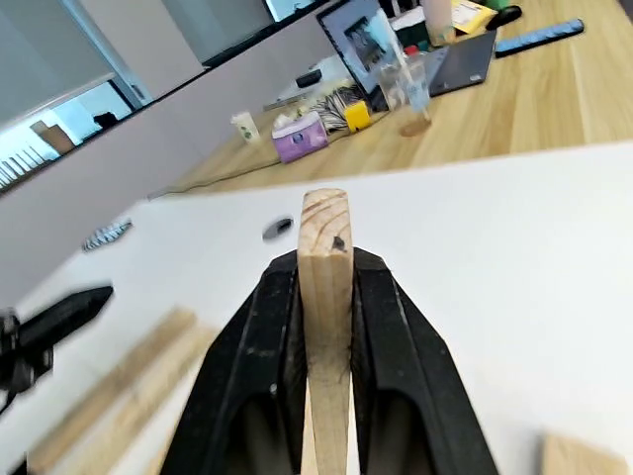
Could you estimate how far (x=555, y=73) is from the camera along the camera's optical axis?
50.3cm

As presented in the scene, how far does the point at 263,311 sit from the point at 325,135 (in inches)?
27.20

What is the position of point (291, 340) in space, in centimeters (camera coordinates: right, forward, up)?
(-0.6, 6.2, -1.9)

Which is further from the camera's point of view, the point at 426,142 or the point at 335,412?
the point at 426,142

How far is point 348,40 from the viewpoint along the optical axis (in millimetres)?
701

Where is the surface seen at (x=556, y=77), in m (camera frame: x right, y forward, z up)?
(0.387, 0.492, 0.282)

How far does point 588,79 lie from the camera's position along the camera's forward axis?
0.45 metres

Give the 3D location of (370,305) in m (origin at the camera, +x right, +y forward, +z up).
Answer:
(0.011, 0.066, -0.013)

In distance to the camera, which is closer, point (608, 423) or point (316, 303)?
point (316, 303)

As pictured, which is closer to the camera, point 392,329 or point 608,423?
point 392,329

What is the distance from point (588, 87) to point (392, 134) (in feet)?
1.00

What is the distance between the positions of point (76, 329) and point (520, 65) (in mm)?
792

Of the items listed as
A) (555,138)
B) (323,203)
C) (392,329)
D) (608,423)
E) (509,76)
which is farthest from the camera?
(509,76)

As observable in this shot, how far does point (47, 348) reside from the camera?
0.807 ft

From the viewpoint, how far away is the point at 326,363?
83 mm

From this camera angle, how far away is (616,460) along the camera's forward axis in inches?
5.94

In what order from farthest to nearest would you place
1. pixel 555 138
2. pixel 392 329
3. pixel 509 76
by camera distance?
pixel 509 76, pixel 555 138, pixel 392 329

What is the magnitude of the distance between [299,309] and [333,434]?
58mm

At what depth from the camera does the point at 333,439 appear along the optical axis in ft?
0.34

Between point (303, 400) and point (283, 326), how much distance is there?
24 millimetres

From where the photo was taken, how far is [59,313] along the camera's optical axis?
25.6 centimetres

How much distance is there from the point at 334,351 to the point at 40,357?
0.954ft

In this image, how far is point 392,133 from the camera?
61.1 cm
